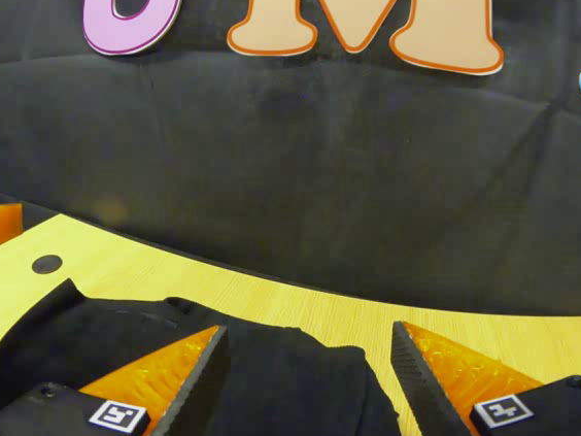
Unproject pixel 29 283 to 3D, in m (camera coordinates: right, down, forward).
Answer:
(-0.364, 0.103, 0.357)

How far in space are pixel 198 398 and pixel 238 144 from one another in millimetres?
391

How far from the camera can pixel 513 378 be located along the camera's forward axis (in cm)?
8.2

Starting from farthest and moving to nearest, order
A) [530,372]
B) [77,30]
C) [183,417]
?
[77,30] > [530,372] > [183,417]

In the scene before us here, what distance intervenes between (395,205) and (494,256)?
6.53 inches

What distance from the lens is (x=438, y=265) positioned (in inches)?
16.91

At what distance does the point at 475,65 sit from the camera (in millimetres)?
317

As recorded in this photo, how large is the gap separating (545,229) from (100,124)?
0.710 meters

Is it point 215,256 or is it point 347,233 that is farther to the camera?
point 215,256

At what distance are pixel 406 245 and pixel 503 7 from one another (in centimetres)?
37.9

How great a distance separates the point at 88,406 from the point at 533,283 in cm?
53.1

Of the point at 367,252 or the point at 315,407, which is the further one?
the point at 367,252

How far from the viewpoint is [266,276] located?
1.655 ft

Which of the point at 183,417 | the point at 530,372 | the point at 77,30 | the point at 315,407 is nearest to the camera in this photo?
the point at 183,417

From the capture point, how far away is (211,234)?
20.11 inches

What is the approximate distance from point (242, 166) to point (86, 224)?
1.095 feet

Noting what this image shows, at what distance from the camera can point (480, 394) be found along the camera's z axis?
0.079 meters

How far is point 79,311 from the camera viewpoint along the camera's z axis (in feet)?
1.065

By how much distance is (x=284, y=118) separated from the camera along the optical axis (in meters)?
0.410

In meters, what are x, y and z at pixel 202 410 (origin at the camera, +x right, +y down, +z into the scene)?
(-0.032, 0.077, 0.099)

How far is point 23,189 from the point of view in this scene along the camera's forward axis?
1.944 feet

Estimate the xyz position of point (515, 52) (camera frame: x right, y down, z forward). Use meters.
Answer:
(0.265, -0.225, 0.293)

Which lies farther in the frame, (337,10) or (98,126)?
(98,126)
